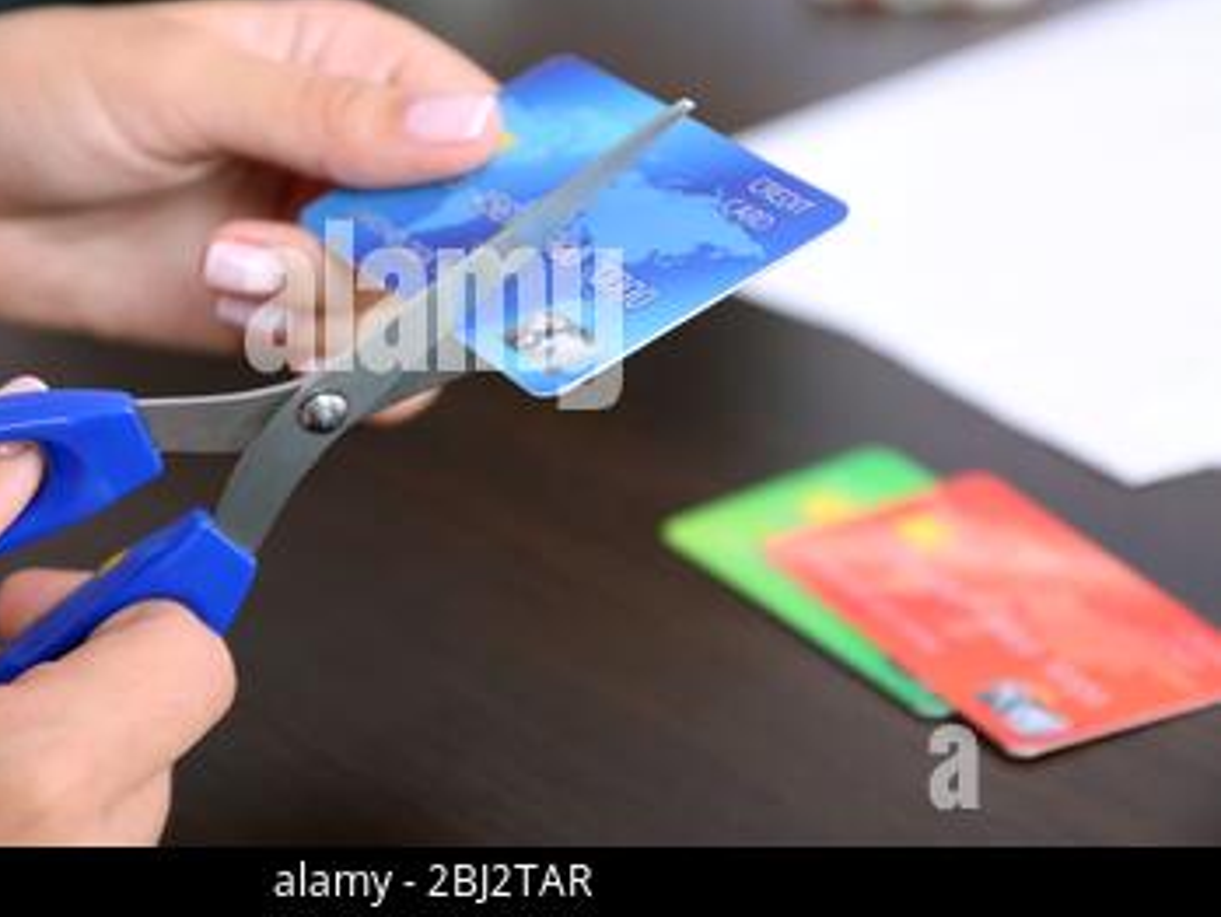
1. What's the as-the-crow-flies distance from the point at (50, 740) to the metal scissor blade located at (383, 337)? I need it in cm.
about 9.5 cm
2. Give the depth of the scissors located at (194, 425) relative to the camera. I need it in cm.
about 54.2 cm
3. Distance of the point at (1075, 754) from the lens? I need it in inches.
about 21.6 in
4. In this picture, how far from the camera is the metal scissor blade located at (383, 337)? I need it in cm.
about 54.8 cm
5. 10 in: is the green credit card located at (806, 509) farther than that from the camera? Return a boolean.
true
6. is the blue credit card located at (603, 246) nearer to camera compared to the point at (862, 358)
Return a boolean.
true
